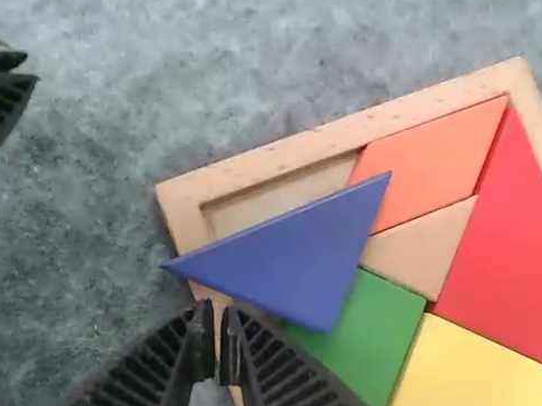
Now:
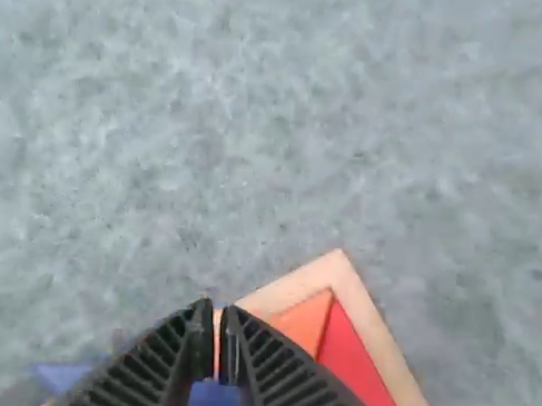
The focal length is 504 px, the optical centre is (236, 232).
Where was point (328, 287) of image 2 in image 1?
[506, 92]
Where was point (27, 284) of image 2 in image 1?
[200, 53]
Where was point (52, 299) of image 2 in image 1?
[224, 72]
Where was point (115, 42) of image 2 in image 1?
out of view
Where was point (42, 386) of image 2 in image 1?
[211, 153]
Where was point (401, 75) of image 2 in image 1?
out of view
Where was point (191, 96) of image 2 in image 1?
out of view
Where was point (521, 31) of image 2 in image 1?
out of view
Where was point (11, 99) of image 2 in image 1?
out of view
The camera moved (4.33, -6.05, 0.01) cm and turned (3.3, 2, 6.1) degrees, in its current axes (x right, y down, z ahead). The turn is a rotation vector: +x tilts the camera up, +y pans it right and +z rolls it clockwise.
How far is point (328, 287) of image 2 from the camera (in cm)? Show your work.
Same point in image 1: (506, 92)
Lens distortion: small
With the camera's turn undone = (506, 92) rotated by (-3.3, -2, -6.1) degrees = (466, 99)
Parallax in y = 99 − 287 = -188 px
Pixels from centre = 99 − 232 = -133 px
Depth = (focal length × move down − pixels from centre × move ahead) / parallax = (504 × (-6.05) − (-133) × 0.01) / (-188) = (-3049.2 − (-1.33)) / (-188) = -3047.87 / (-188) = 16.2 cm
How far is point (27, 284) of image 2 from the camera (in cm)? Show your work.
Same point in image 1: (200, 53)
Lens distortion: small
With the camera's turn undone = (200, 53) rotated by (-3.3, -2, -6.1) degrees = (166, 90)
Parallax in y = 90 − 284 = -194 px
Pixels from centre = 90 − 232 = -142 px
Depth = (focal length × move down − pixels from centre × move ahead) / parallax = (504 × (-6.05) − (-142) × 0.01) / (-194) = (-3049.2 − (-1.42)) / (-194) = -3047.78 / (-194) = 15.7 cm
